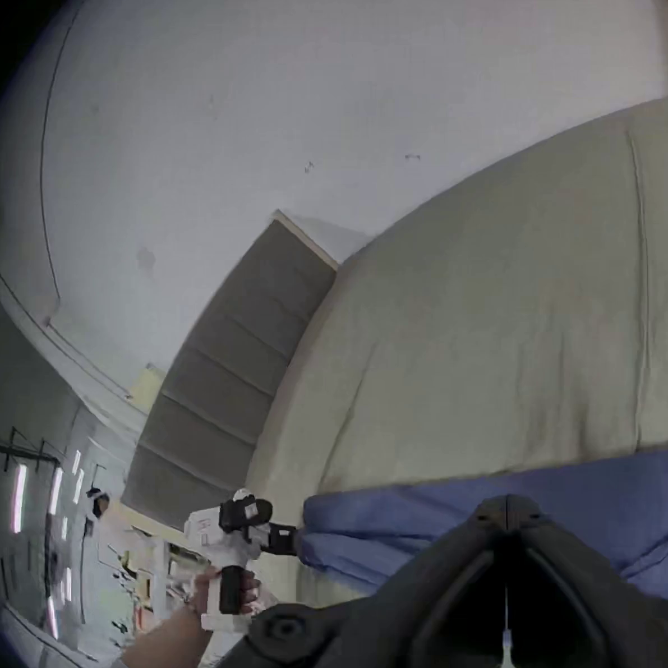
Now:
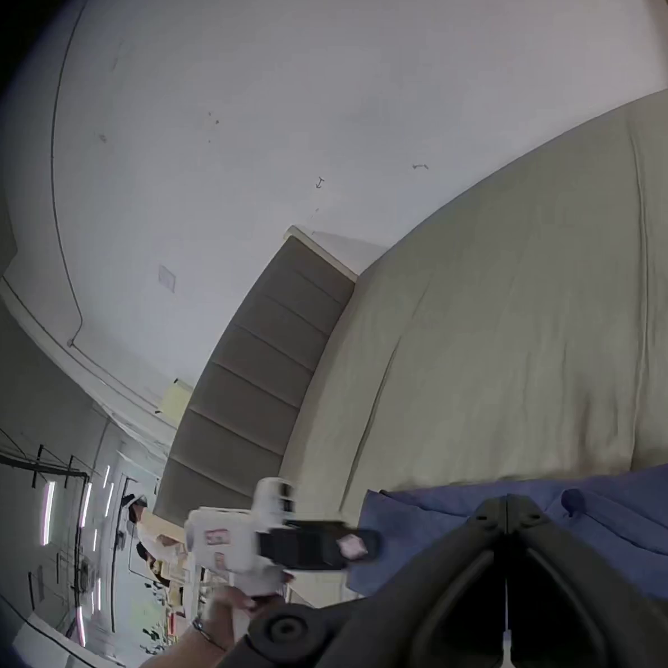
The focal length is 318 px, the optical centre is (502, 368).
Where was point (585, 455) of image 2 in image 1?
[584, 448]
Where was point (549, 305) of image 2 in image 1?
[545, 298]
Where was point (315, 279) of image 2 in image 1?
[296, 264]
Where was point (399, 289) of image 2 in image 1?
[384, 278]
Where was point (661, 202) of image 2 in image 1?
[660, 204]
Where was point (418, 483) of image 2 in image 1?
[403, 475]
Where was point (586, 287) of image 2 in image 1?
[584, 281]
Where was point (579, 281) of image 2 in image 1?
[576, 275]
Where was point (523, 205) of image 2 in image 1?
[517, 200]
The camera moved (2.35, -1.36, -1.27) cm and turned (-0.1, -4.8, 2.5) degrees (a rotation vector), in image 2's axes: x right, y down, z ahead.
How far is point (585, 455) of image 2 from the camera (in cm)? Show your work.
Same point in image 1: (584, 448)
Lens distortion: small
Corrected for the turn = (584, 448) rotated by (0.1, 4.8, -2.5) degrees = (617, 445)
Shift in x = 617 - 585 = 32 px
Pixels from centre = 617 - 502 = 115 px
Depth = (focal length · move right - pixels from centre · move ahead) / shift = (318 · 2.35 - 115 · (-1.27)) / 32 = (747.3 - (-146.05)) / 32 = 893.35 / 32 = 27.9 cm
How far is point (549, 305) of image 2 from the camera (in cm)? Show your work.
Same point in image 1: (545, 298)
Lens distortion: small
Corrected for the turn = (545, 298) rotated by (0.1, 4.8, -2.5) degrees = (569, 294)
Shift in x = 569 - 549 = 20 px
Pixels from centre = 569 - 502 = 67 px
Depth = (focal length · move right - pixels from centre · move ahead) / shift = (318 · 2.35 - 67 · (-1.27)) / 20 = (747.3 - (-85.09)) / 20 = 832.39 / 20 = 41.6 cm
